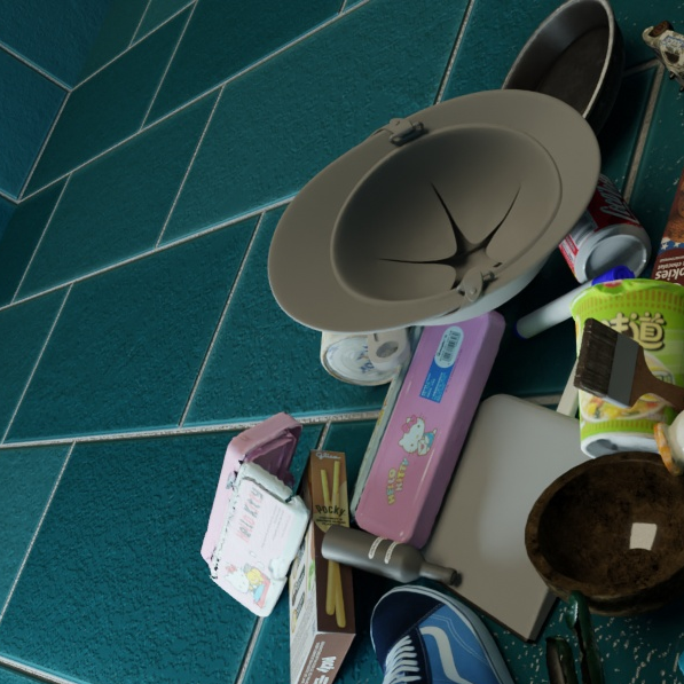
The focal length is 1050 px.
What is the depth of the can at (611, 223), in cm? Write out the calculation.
Edge pixels: (594, 189), (646, 267)
True size ≈ 7.6 cm
Apparent size = sqrt((646 - 594)^2 + (267 - 189)^2) = 94 px
Depth = focal length * true size / apparent size = 1050 * 7.6 / 94 = 84.9 cm
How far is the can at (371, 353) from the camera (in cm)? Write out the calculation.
Edge pixels: (320, 361), (411, 356)
True size ≈ 8.7 cm
Apparent size = sqrt((411 - 320)^2 + (361 - 356)^2) = 91 px
Depth = focal length * true size / apparent size = 1050 * 8.7 / 91 = 100.4 cm
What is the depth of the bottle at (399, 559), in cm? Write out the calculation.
Edge pixels: (323, 538), (461, 581)
True size ≈ 11.6 cm
Apparent size = sqrt((461 - 323)^2 + (581 - 538)^2) = 145 px
Depth = focal length * true size / apparent size = 1050 * 11.6 / 145 = 84.0 cm
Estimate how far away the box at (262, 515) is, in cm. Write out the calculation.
Edge pixels: (286, 413), (237, 602)
True size ≈ 18.0 cm
Apparent size = sqrt((286 - 237)^2 + (602 - 413)^2) = 195 px
Depth = focal length * true size / apparent size = 1050 * 18.0 / 195 = 96.9 cm
